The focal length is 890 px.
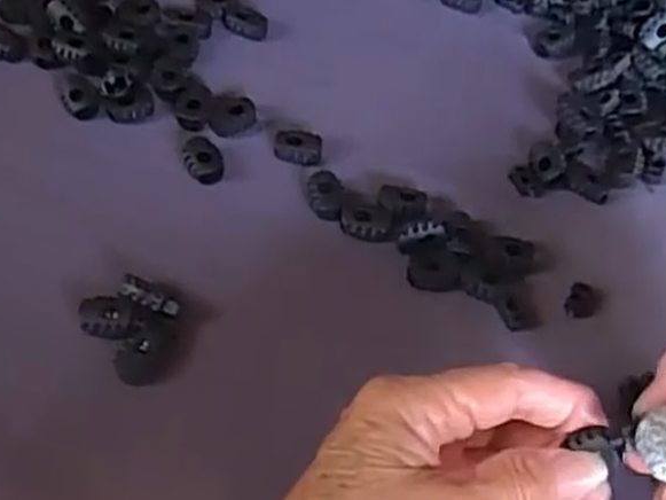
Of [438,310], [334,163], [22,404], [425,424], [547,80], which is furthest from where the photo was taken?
[547,80]

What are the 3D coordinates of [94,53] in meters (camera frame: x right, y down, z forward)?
(-0.115, -0.095, 0.426)

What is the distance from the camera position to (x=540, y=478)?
0.28m

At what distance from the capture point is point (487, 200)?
1.347ft

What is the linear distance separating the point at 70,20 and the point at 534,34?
24.0cm

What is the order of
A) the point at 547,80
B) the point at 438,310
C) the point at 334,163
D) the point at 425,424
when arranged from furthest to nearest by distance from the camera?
the point at 547,80
the point at 334,163
the point at 438,310
the point at 425,424

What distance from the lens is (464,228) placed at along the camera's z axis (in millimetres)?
394

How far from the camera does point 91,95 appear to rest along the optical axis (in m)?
0.42

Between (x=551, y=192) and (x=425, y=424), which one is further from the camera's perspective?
(x=551, y=192)

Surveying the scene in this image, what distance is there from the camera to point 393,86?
45.4cm

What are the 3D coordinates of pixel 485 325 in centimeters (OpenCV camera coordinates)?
(6.4, 3.2, 37.3)

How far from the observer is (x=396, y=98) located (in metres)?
0.45

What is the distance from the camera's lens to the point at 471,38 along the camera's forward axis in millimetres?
472

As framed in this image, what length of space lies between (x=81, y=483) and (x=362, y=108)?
0.22m

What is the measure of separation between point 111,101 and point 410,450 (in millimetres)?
235

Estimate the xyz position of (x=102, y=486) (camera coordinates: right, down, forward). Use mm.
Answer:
(-92, 95, 353)

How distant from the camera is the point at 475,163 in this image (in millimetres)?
427

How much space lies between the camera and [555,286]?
15.12 inches

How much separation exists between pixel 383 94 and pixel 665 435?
0.783 ft

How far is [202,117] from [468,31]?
0.15 meters

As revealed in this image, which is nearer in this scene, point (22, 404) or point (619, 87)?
point (22, 404)

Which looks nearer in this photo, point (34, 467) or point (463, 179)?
point (34, 467)

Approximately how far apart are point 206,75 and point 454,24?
0.450ft
